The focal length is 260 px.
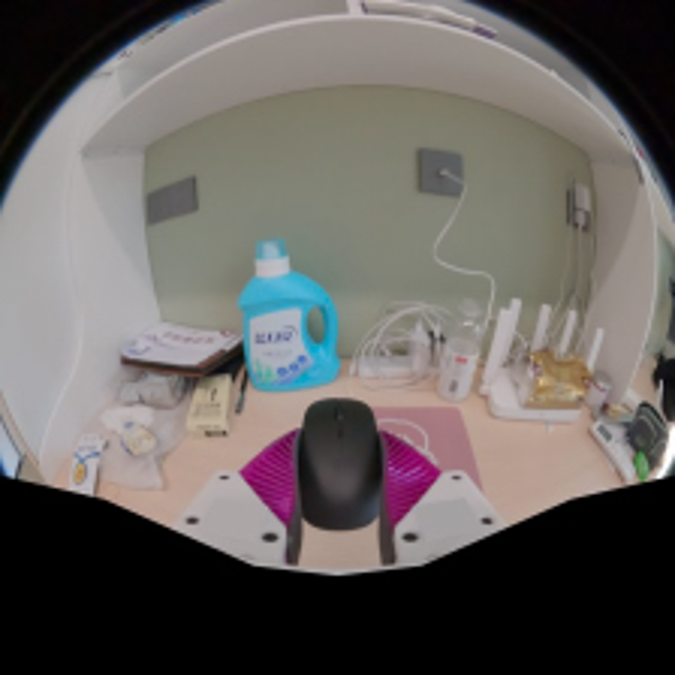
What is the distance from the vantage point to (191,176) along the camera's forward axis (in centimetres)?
44.3

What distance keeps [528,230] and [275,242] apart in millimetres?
510

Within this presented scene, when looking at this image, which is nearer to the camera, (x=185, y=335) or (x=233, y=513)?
(x=233, y=513)

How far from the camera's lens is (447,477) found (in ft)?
0.293

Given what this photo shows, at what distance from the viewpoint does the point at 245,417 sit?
0.432m

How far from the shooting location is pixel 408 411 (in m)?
0.437

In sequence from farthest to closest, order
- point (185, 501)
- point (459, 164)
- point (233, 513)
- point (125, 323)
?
point (125, 323)
point (459, 164)
point (185, 501)
point (233, 513)

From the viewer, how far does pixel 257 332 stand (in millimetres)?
439

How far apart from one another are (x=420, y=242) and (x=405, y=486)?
46.8cm

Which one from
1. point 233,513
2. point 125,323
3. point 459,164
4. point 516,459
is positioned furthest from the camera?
point 125,323

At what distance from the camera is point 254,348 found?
0.451 m

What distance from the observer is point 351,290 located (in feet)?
1.738

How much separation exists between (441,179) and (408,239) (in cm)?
14.1

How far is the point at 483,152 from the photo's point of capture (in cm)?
35.7

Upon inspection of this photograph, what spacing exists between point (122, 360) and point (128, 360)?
0.117 ft

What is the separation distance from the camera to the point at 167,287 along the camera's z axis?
580 mm

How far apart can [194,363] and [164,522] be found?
0.289m

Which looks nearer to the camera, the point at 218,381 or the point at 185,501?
the point at 185,501

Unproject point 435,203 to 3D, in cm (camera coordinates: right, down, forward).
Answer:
(18.4, -25.2, 42.9)

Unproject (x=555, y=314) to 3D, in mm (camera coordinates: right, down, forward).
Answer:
(532, -53, 473)

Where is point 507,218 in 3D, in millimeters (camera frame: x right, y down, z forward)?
(345, -240, 412)

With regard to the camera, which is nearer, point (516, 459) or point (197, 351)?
point (516, 459)

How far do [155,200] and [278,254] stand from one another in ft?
1.387
